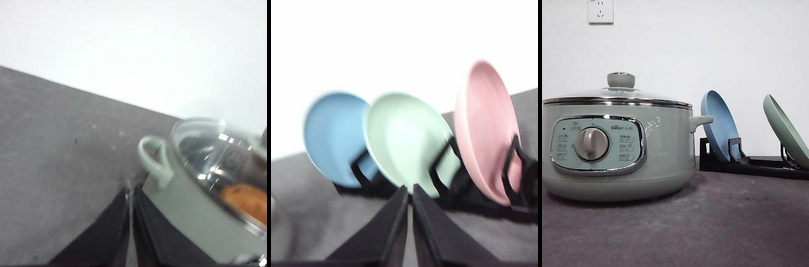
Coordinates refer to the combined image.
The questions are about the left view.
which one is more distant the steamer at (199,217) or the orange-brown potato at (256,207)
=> the orange-brown potato
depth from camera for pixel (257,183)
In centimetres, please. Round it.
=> Roughly 36cm from the viewpoint.
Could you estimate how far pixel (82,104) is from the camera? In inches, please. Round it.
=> 26in.
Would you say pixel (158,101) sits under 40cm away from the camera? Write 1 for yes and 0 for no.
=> 0
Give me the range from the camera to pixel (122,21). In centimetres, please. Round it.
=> Maybe 66cm.
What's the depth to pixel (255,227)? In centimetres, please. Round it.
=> About 22cm from the camera.
